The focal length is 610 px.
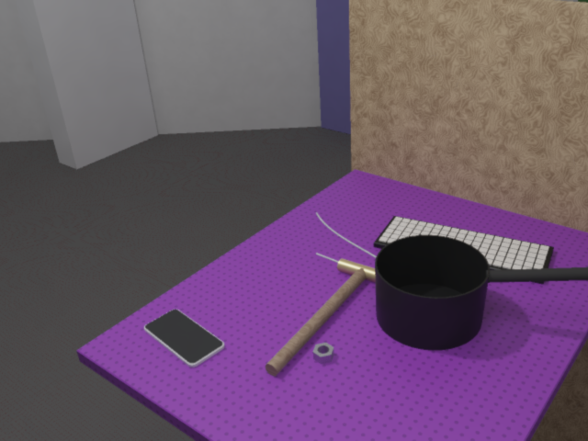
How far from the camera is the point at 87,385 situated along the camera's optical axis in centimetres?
210.4

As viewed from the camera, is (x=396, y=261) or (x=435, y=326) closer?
(x=435, y=326)

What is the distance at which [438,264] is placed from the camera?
1192mm

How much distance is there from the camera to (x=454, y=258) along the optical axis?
1169mm

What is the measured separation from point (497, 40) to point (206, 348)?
0.874 m

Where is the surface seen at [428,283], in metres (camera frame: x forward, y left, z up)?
(1.219, -0.269, -0.126)

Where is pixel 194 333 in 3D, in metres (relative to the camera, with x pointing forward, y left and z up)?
(1.125, 0.182, -0.207)

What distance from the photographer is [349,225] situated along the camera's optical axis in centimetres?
144.4

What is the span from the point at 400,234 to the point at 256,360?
1.553ft

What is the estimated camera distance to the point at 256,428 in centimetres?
93.6

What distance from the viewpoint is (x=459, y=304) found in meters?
1.012

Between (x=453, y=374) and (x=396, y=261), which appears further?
(x=396, y=261)

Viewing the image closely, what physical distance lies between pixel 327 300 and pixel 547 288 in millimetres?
432

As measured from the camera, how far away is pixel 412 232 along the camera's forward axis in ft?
4.485

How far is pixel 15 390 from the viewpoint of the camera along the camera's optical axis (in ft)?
6.902

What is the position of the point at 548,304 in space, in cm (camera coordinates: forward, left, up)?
(114.7, -47.8, -15.8)

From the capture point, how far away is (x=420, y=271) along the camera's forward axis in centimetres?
120.8

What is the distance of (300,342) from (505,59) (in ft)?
2.460

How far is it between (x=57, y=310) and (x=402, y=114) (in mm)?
1672

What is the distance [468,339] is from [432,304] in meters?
0.119
